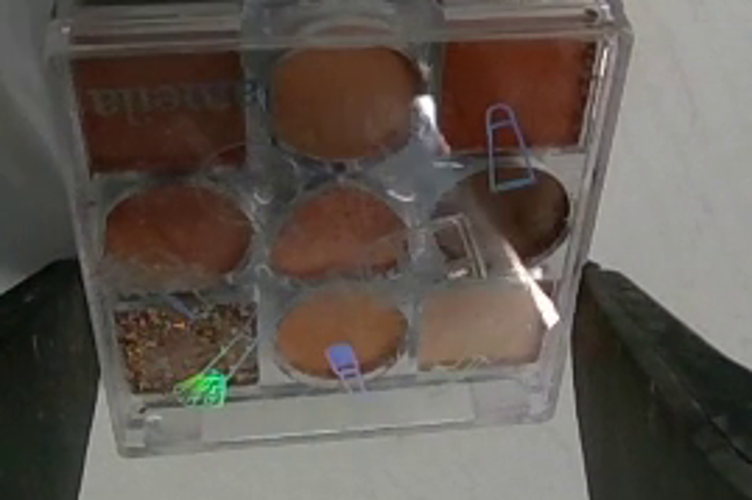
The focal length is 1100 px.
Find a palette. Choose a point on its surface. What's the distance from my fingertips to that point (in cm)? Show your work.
Where the fingertips would meet: at (336, 291), depth: about 14.9 cm
Palette: at (336, 182), depth: about 13.1 cm
Ahead = object depth - fingertip depth = 13.1 - 14.9 = -1.8 cm
Right of the fingertips: about 0.1 cm
Down from the fingertips: about -1.5 cm
Straight-line distance = sqrt(ahead^2 + right^2 + down^2) = sqrt((-1.8)^2 + 0.1^2 + (-1.5)^2) = 2.3 cm
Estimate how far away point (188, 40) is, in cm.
11.7
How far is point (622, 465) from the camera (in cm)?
11.3
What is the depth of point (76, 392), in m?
0.132
